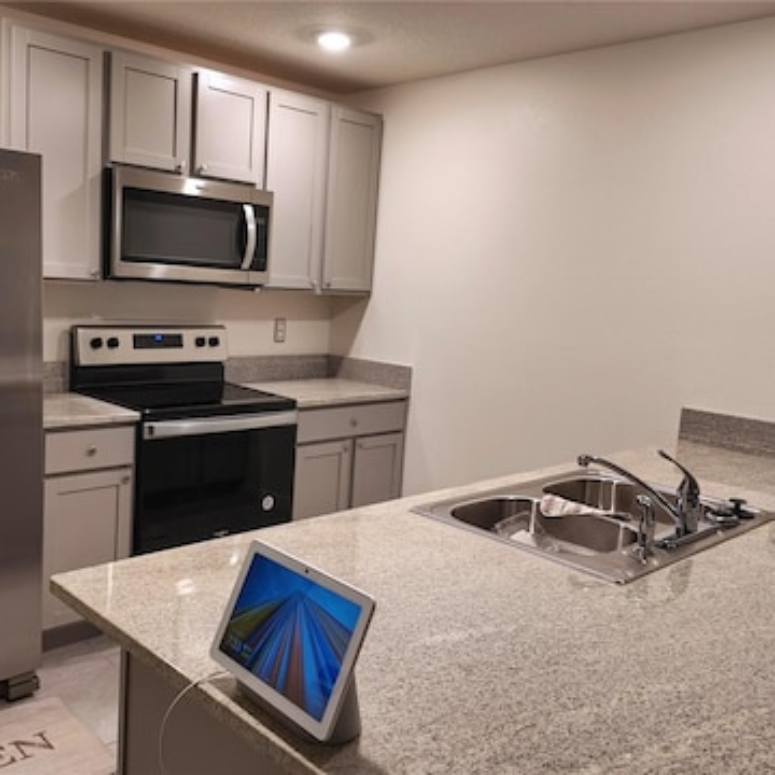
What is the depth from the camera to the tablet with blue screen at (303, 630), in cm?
95.3
